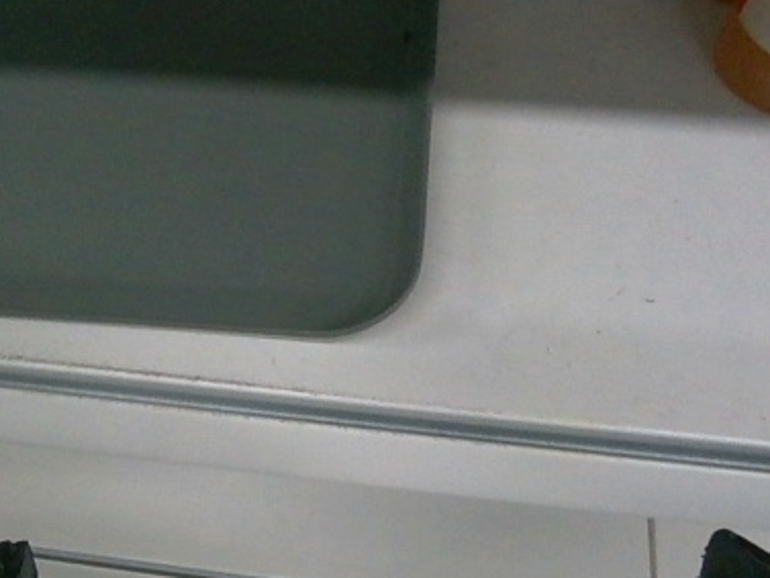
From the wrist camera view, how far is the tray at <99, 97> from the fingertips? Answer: 27.1 centimeters
